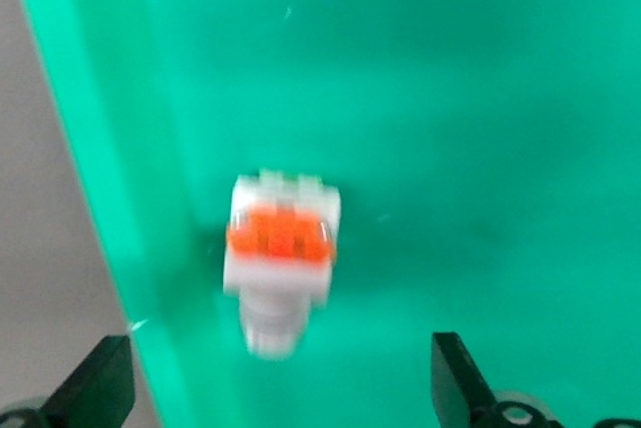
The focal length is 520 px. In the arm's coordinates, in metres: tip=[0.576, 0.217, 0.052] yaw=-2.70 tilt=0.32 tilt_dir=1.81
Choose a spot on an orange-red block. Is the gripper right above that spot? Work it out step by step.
Orange-red block: at (279, 249)
Spot straight below the gripper: (292, 314)
Error right in the image ≈ -0.003 m
Error up in the image ≈ 0.028 m
Image right, in the arm's axes = (cos(yaw), sin(yaw)) = (cos(-2.70), sin(-2.70)) = (-0.904, -0.427)
Image up, in the arm's axes = (-sin(yaw), cos(yaw)) = (0.427, -0.904)
Move = error right × image right + error up × image up = -0.003 × (-0.904, -0.427) + 0.028 × (0.427, -0.904) = (0.015, -0.024) m
Target = tip + move = (0.576, 0.217) + (0.015, -0.024) = (0.591, 0.193) m
Length of the move = √(0.015² + (-0.024)²) = 0.028 m
Lined up (within 0.02 m)? 0.028 ≥ 0.02, so no
